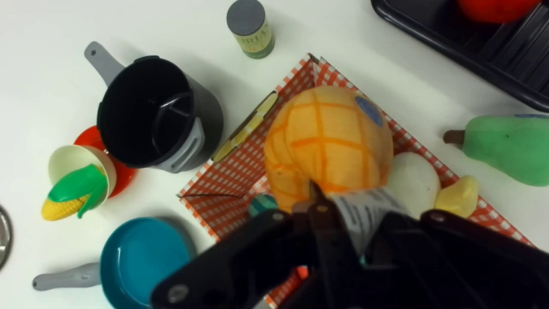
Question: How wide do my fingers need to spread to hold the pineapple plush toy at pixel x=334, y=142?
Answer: 6.4 centimetres

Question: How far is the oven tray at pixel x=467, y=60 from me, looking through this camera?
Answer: 32.3 centimetres

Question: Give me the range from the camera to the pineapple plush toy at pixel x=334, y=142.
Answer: 13.7 centimetres

